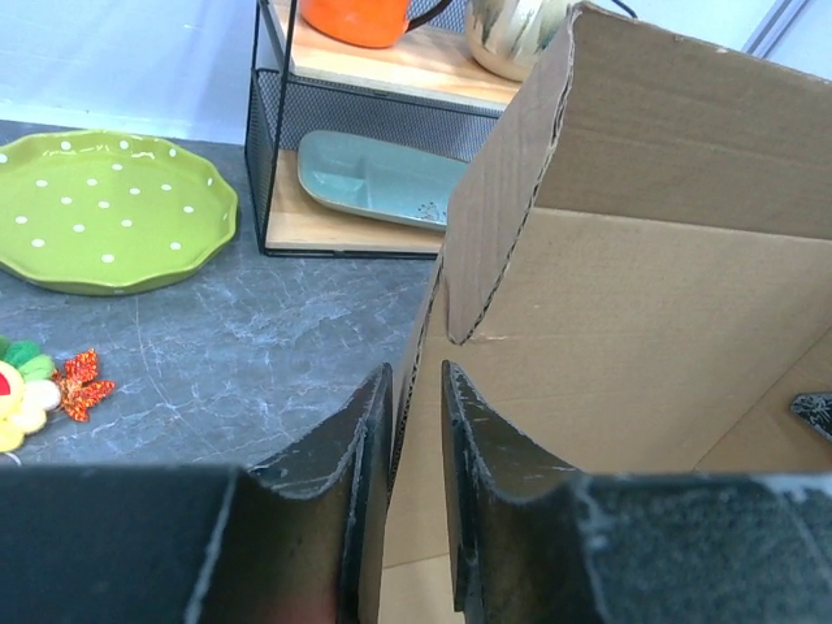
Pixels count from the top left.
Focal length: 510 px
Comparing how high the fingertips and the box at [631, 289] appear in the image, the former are lower.
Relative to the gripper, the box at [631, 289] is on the right.
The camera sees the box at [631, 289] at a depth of 191mm.
